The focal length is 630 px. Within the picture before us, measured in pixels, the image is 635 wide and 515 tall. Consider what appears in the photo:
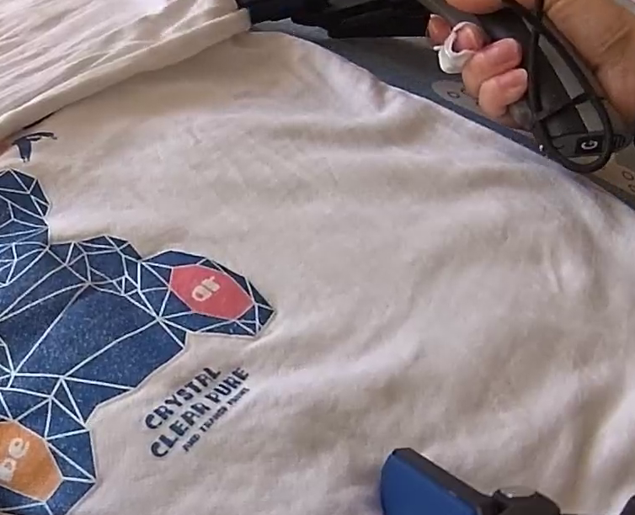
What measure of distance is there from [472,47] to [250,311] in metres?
0.175

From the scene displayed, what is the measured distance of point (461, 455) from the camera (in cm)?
16.1

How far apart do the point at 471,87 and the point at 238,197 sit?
132mm

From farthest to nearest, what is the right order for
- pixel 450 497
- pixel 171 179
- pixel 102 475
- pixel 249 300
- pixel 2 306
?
pixel 171 179 → pixel 249 300 → pixel 2 306 → pixel 102 475 → pixel 450 497

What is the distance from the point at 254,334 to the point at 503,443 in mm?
79

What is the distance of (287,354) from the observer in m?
0.176

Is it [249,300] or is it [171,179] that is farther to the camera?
[171,179]

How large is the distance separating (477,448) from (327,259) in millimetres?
81

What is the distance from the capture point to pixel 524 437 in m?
0.171

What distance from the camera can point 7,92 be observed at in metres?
0.254

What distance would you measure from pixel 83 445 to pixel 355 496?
68 mm

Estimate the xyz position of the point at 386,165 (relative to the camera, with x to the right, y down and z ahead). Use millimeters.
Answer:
(30, -38, 261)

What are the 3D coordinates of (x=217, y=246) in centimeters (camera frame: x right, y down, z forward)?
(-3.3, -0.4, 20.6)

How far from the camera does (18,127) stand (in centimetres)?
23.0

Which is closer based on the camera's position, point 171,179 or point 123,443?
point 123,443

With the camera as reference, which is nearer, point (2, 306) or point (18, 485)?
point (18, 485)

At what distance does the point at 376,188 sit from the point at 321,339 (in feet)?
0.277

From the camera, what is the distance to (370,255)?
0.713 ft

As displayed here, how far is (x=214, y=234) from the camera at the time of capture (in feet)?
0.688

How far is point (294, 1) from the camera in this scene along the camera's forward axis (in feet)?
1.095

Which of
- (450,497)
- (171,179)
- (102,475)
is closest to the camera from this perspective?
(450,497)

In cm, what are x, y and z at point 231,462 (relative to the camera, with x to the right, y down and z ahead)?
(-2.0, 4.9, 14.5)

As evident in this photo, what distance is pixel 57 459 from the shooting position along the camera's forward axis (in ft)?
0.441
